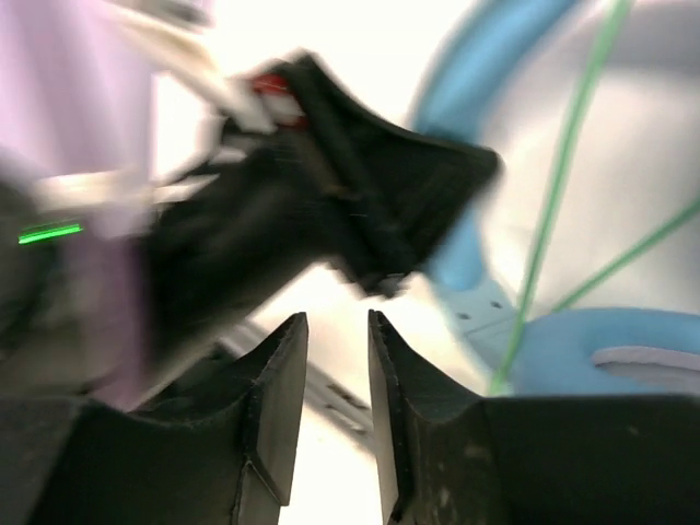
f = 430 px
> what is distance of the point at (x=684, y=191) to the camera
6.9 in
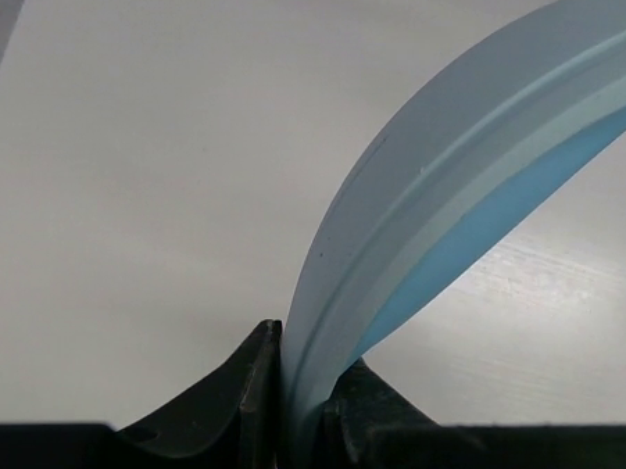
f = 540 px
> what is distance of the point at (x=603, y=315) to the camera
15.4 in
